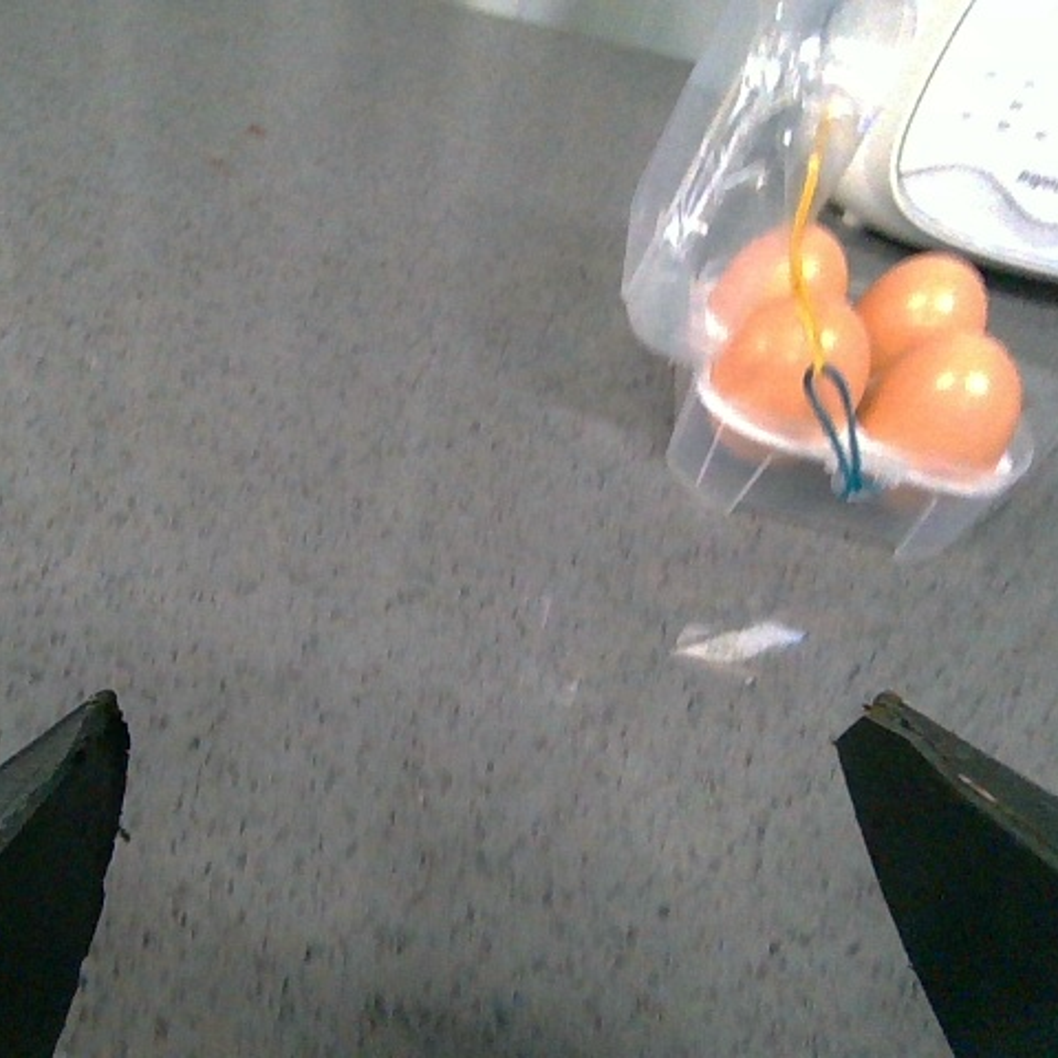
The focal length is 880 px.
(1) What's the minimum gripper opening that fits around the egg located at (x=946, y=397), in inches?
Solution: 1.5
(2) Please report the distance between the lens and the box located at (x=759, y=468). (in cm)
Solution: 26.0
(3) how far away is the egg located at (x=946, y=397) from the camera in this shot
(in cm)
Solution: 24.4
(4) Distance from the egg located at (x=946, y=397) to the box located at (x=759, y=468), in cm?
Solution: 5.3
